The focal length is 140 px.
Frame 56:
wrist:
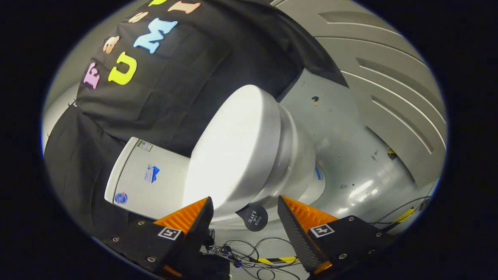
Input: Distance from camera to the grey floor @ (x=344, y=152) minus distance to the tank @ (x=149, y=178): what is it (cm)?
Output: Roughly 7.5 cm farther from the camera.
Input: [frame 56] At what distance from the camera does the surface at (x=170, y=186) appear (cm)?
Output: Roughly 41.9 cm.
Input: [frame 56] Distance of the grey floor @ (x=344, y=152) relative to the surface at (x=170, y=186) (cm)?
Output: Close to 67.7 cm.
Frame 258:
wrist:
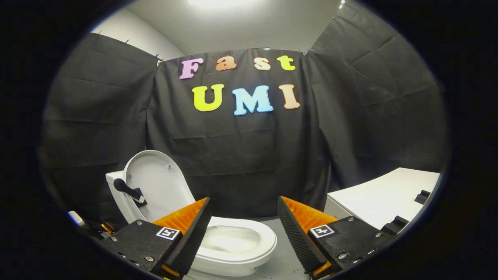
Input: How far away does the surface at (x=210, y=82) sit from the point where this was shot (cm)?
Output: The camera is 126.8 cm from the surface at (x=210, y=82).
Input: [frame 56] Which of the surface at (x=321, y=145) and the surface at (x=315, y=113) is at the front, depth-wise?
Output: I'd say the surface at (x=321, y=145).
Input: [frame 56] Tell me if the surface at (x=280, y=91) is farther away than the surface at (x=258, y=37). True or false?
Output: true
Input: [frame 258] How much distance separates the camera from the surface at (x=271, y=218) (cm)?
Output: 108.2 cm, roughly.
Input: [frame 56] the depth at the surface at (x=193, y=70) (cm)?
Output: Its depth is about 80.1 cm.
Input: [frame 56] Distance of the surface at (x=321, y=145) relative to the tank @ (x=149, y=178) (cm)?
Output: It's about 70.5 cm.
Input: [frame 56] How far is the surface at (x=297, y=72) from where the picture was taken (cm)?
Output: That's 95.2 cm.
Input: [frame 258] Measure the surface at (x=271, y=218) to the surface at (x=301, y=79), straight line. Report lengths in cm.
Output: roughly 164.8 cm
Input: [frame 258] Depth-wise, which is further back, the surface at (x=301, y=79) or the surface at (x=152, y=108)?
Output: The surface at (x=301, y=79) lies farther out.
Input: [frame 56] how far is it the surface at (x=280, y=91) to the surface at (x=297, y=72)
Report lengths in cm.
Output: About 25.5 cm, straight-line.
